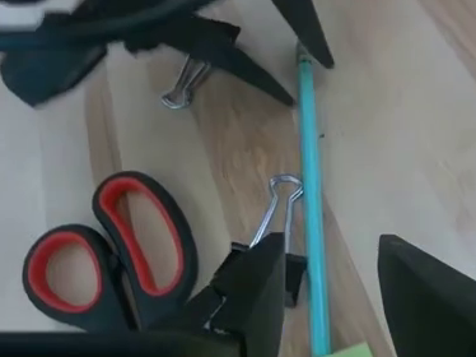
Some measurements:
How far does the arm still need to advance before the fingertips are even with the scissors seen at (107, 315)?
4.6 cm.

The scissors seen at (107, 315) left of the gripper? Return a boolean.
True

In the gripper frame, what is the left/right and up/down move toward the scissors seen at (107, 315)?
Left by 8.9 cm, down by 5.9 cm.

